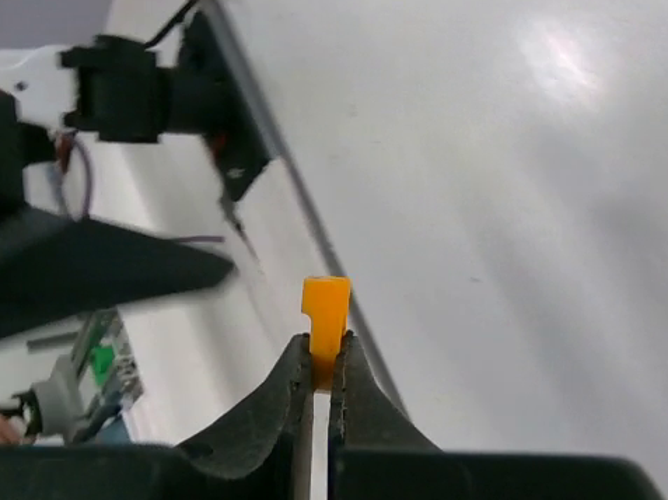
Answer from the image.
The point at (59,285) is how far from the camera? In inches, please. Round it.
approximately 6 inches
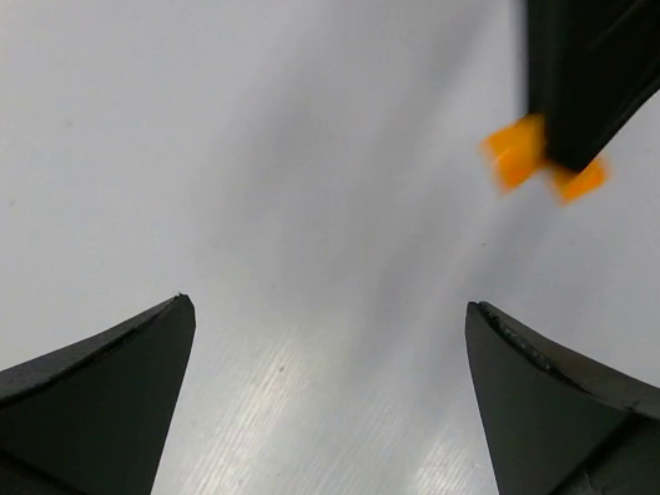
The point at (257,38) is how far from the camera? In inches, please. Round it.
approximately 17 inches
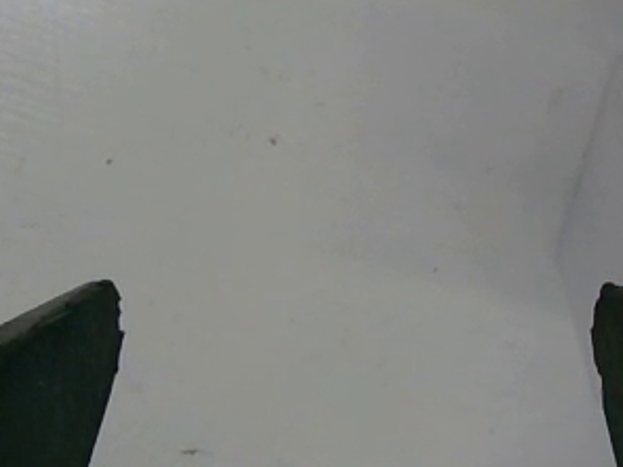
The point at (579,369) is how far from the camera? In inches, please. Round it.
approximately 13 inches
